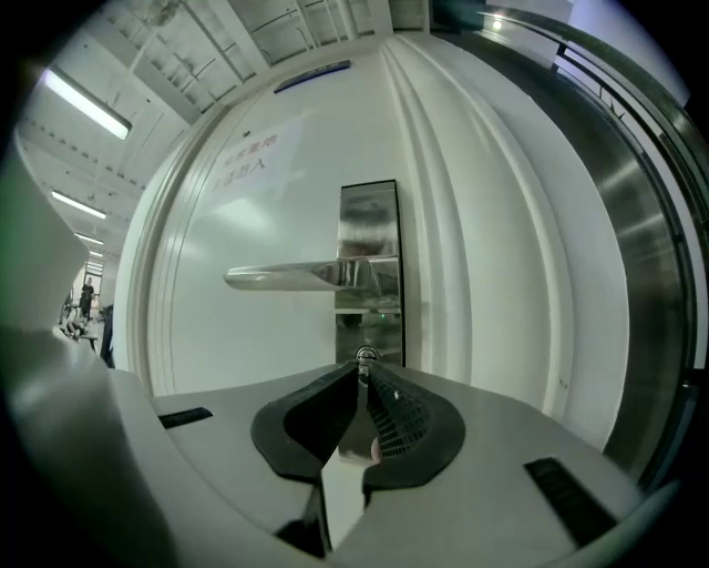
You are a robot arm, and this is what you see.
> What's farther from the viewpoint: the small round silver key at 362,356 or the door handle at 294,275?
(1) the door handle (2) the small round silver key
(2)
> Going by depth from the camera, is point 391,292 the nearer one relative to point 247,223?
(1) Yes (2) No
(1)
> What is the depth value of point 254,271?
(1) 0.12m (2) 0.07m
(1)
> i need the depth for point 413,183
(1) 0.11m (2) 0.18m
(2)
